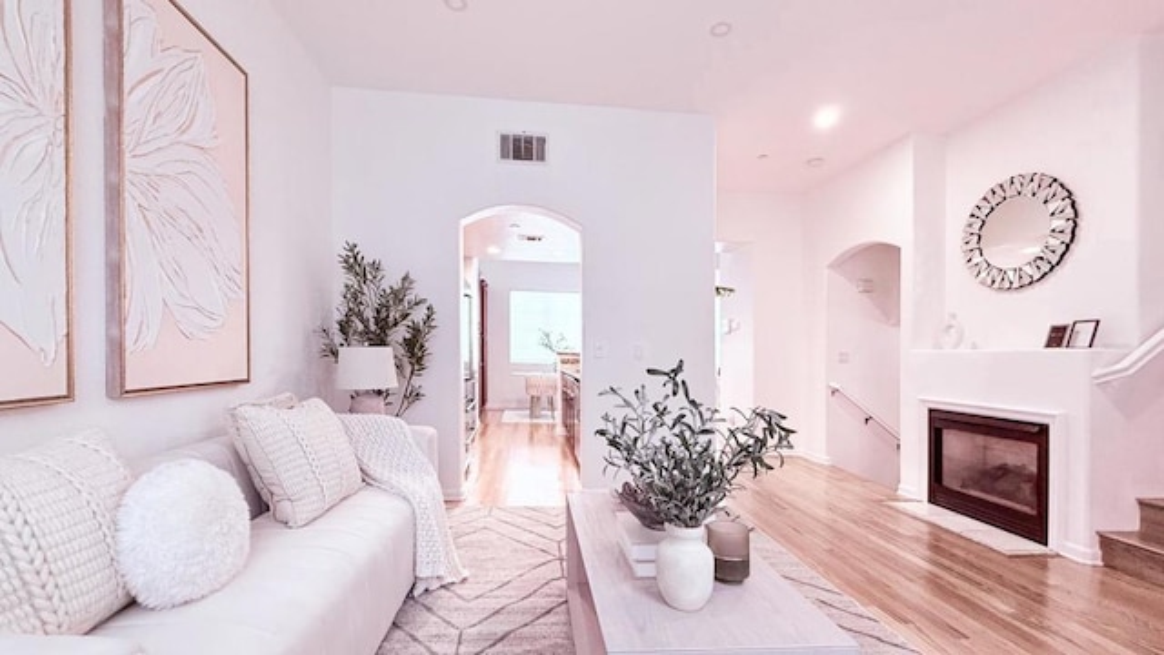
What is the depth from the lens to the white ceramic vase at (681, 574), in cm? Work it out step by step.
Edge pixels: (684, 527), (684, 612)
Actual size across the line of sight ≈ 20.4 cm
Size in pixels = 612 - 527 = 85 px
Focal length ≈ 550 px
Depth = focal length × actual size / size in pixels = 550 × 20.4 / 85 = 132.0 cm
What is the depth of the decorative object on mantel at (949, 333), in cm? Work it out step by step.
Edge pixels: (949, 312), (949, 349)
Actual size across the line of sight ≈ 27.8 cm
Size in pixels = 349 - 312 = 37 px
Depth = focal length × actual size / size in pixels = 550 × 27.8 / 37 = 413.2 cm
